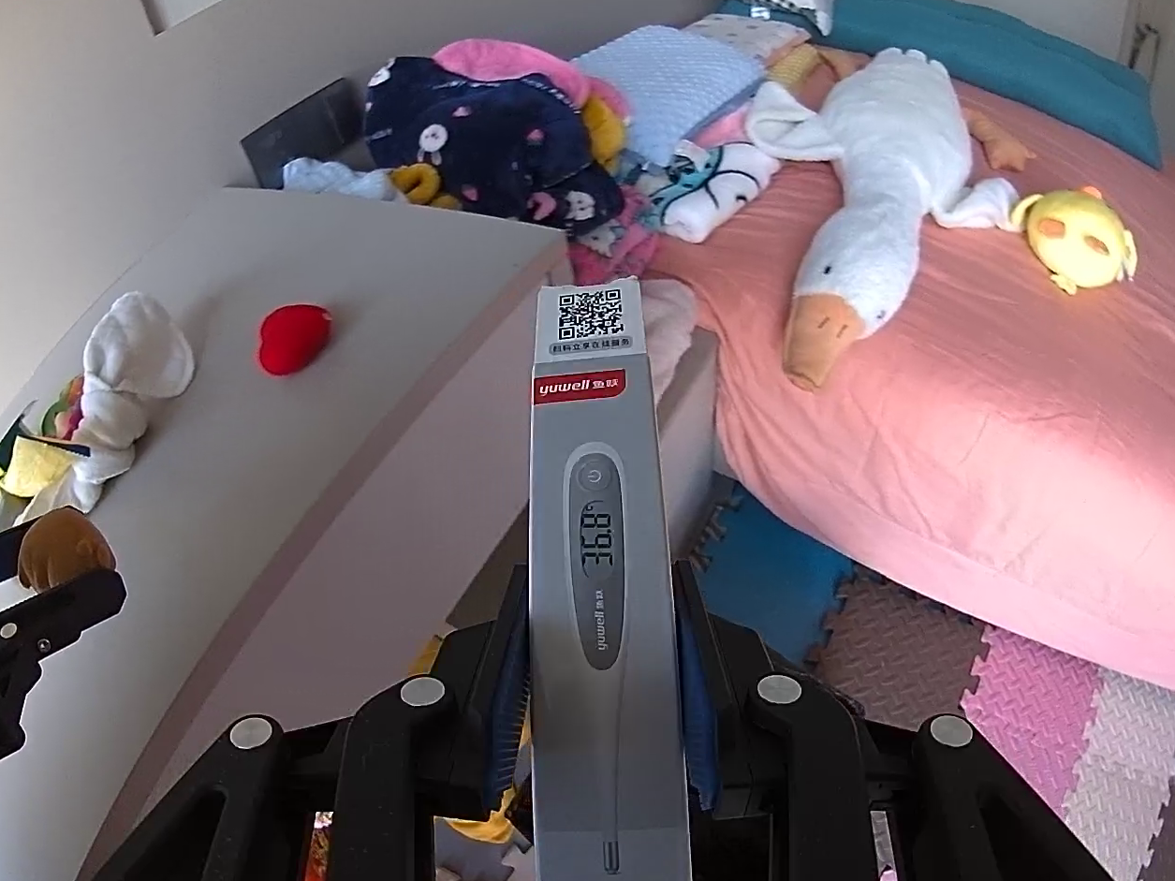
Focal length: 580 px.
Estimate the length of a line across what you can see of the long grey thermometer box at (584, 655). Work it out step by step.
Actual span ≈ 2.5 cm
Endpoints: (531, 657), (676, 652)
Span in the image = √((676 − 531)² + (657 − 652)²) = 145 px
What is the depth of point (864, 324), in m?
0.592
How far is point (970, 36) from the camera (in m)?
1.053
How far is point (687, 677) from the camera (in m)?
0.089
